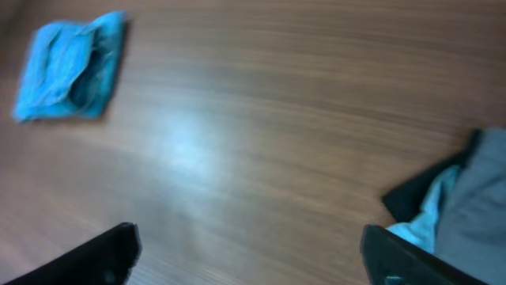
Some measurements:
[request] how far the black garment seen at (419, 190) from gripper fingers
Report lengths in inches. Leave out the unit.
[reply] 12.2
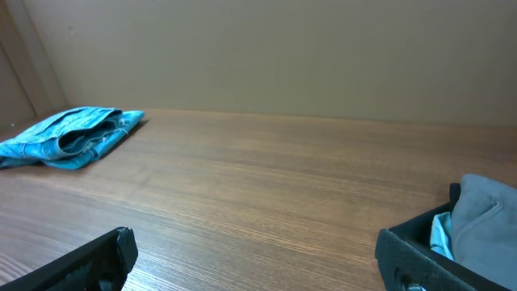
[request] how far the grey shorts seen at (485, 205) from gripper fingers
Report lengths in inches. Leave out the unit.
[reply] 12.2
